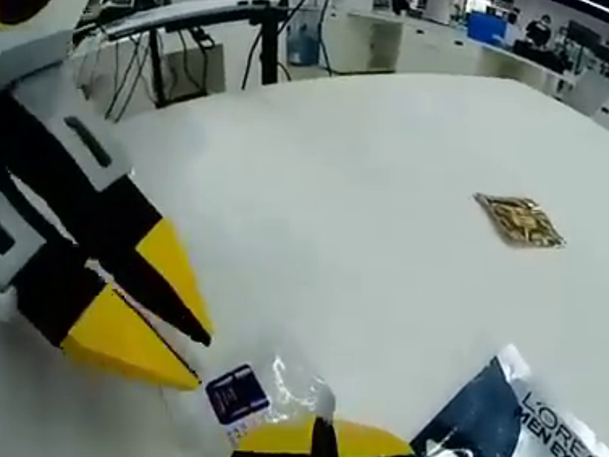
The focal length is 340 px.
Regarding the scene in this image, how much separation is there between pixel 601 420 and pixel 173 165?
1.149 feet

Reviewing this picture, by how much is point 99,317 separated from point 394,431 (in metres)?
0.113

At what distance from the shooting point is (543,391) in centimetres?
12.1

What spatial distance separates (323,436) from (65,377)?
127 millimetres

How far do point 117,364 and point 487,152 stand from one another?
37.5 cm

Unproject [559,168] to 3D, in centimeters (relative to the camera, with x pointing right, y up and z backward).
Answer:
(30.7, 8.4, -32.8)

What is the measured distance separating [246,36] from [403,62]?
145.4cm

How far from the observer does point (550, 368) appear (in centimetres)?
13.1

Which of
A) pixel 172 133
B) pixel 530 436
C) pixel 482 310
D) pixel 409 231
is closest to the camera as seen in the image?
pixel 530 436

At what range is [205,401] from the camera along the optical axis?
0.123 m

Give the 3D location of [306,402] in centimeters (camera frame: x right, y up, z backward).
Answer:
(0.0, -7.0, -12.4)

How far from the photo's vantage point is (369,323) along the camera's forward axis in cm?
15.6

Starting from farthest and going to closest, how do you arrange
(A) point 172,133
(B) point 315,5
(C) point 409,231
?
(B) point 315,5 > (A) point 172,133 > (C) point 409,231

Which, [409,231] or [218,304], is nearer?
[218,304]

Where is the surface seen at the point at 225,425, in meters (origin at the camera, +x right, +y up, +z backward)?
(-0.033, -0.076, -0.115)

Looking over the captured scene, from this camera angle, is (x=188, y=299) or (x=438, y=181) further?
(x=438, y=181)

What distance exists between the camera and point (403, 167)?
28.3 cm

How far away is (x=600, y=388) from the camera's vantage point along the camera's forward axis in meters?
0.116

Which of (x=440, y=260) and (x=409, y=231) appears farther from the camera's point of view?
(x=409, y=231)

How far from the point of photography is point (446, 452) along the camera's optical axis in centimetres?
10.2

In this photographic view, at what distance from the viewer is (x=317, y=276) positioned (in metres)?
0.180

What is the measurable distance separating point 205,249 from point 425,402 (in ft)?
0.474

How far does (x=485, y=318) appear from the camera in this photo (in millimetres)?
158
